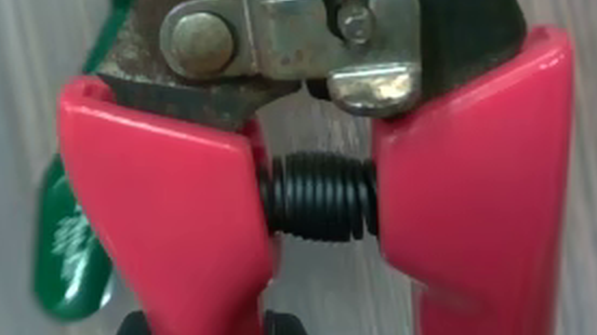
From where this photo was taken, how far away is the point at x=502, y=292? Tell me briefly.
Answer: The point at x=502, y=292 is at a depth of 0.080 m.
Which is closer to the camera if you compare the point at x=585, y=72 and the point at x=117, y=137? Use a full sentence.
Answer: Checking the point at x=585, y=72 against the point at x=117, y=137, the one with less depth is the point at x=117, y=137.
How much distance separates the camera from the point at x=52, y=16? Use a full sentence.
Answer: The point at x=52, y=16 has a depth from the camera of 0.147 m.
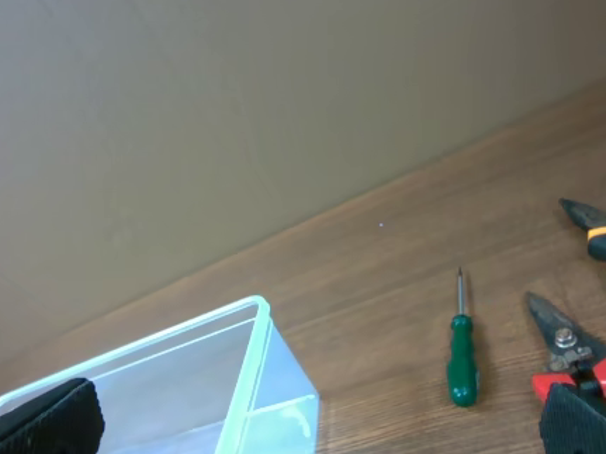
From where this photo was taken, how far away is the point at x=346, y=103? Tell me briefly.
Answer: The point at x=346, y=103 is at a depth of 0.574 m.
Which is closer to the camera if you compare the point at x=127, y=367 and the point at x=217, y=113? Use a full sentence.
Answer: Checking the point at x=127, y=367 against the point at x=217, y=113, the one with less depth is the point at x=127, y=367.
How much distance separates the camera from the point at x=9, y=197? Use a full sentence.
Answer: The point at x=9, y=197 has a depth from the camera of 0.694 m.
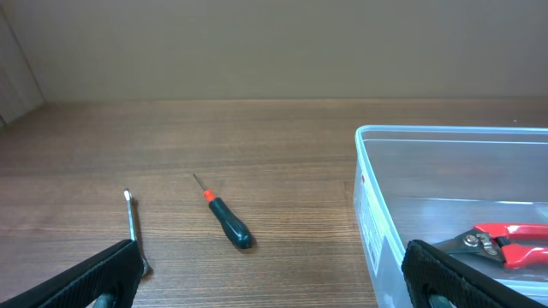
From where this photo was taken, how far away is the point at x=435, y=23? Tell me briefly.
Answer: The point at x=435, y=23 is at a depth of 0.530 m.
Which is closer to the camera if you compare the point at x=285, y=75 and the point at x=272, y=136? Use a full sentence.
Answer: Checking the point at x=285, y=75 against the point at x=272, y=136, the one with less depth is the point at x=272, y=136.
How much distance separates the camera from the point at x=246, y=142? Use a full sentence.
Answer: The point at x=246, y=142 has a depth from the camera of 0.471 m.
